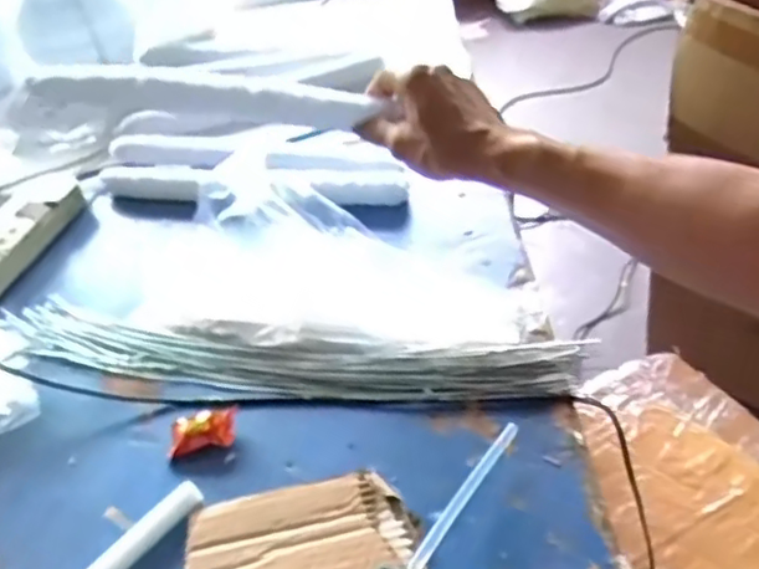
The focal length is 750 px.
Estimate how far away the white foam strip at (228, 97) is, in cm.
57.1
